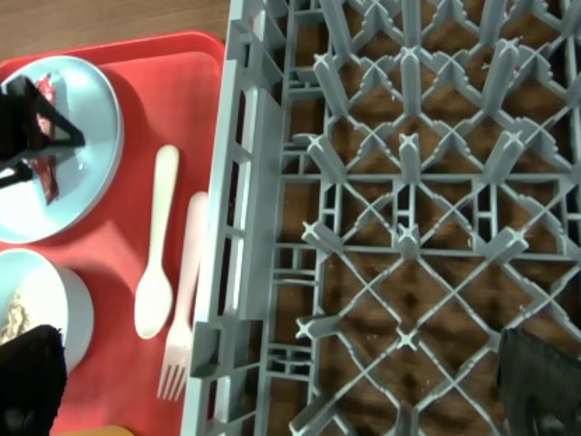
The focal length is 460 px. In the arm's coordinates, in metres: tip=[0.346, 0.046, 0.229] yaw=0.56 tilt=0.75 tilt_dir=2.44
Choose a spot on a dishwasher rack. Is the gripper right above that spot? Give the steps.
Dishwasher rack: at (468, 142)
Spot straight below the gripper: (373, 322)
Offset right in the picture ≈ 0.072 m
Offset up in the picture ≈ 0.124 m
Picture right, in the arm's axes = (cos(yaw), sin(yaw)) = (cos(0.56), sin(0.56)) = (0.847, 0.531)
Picture up, in the arm's axes = (-sin(yaw), cos(yaw)) = (-0.531, 0.847)
Move = offset right × picture right + offset up × picture up = 0.072 × (0.847, 0.531) + 0.124 × (-0.531, 0.847) = (-0.005, 0.143) m
Target = tip + move = (0.346, 0.046) + (-0.005, 0.143) = (0.341, 0.189) m
Length of the move = √((-0.005)² + 0.143²) = 0.143 m
Lined up (within 0.02 m)? 0.143 ≥ 0.02, so no
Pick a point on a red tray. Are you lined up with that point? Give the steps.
Red tray: at (172, 79)
Spot straight below the gripper: (373, 322)
Offset right in the picture ≈ -0.173 m
Offset up in the picture ≈ 0.211 m
Picture right, in the arm's axes = (cos(yaw), sin(yaw)) = (cos(0.56), sin(0.56)) = (0.847, 0.531)
Picture up, in the arm's axes = (-sin(yaw), cos(yaw)) = (-0.531, 0.847)
Move = offset right × picture right + offset up × picture up = -0.173 × (0.847, 0.531) + 0.211 × (-0.531, 0.847) = (-0.259, 0.087) m
Target = tip + move = (0.346, 0.046) + (-0.259, 0.087) = (0.087, 0.133) m
Length of the move = √((-0.259)² + 0.087²) = 0.273 m
Lined up (within 0.02 m)? 0.273 ≥ 0.02, so no
